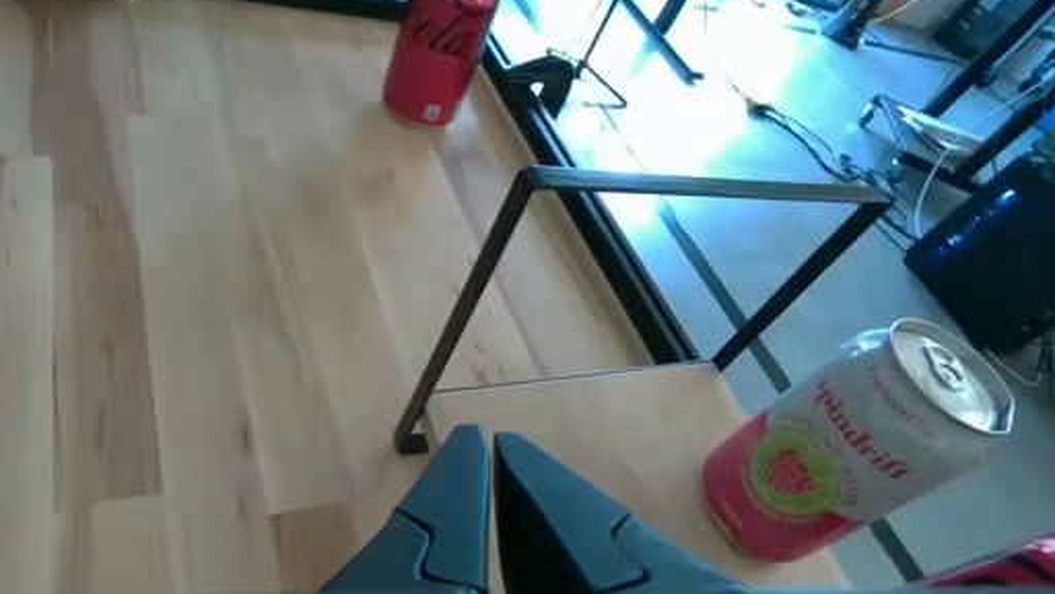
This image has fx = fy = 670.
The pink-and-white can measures 0.062 metres across.
